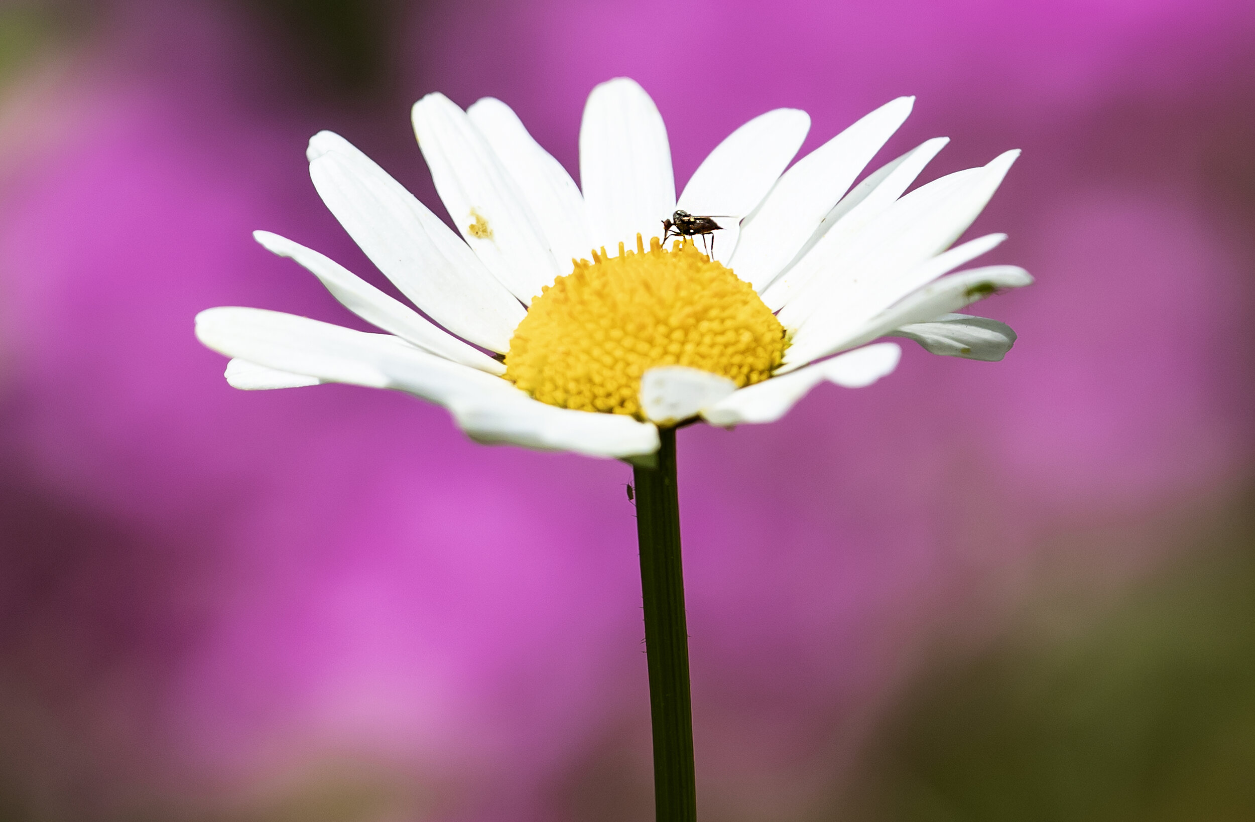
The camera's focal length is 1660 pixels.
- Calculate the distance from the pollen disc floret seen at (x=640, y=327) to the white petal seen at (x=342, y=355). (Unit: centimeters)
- A string stretched from the pollen disc floret seen at (x=640, y=327) to the white petal seen at (x=342, y=355) would measure 1.7 cm.
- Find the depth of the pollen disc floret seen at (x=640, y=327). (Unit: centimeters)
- The pollen disc floret seen at (x=640, y=327) sits 9.4 cm from the camera.
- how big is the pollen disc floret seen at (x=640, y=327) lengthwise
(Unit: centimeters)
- The estimated length of the pollen disc floret seen at (x=640, y=327) is 1.5 cm.
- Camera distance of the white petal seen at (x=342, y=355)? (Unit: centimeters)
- The estimated depth of the white petal seen at (x=342, y=355) from the camera is 8.8 cm.
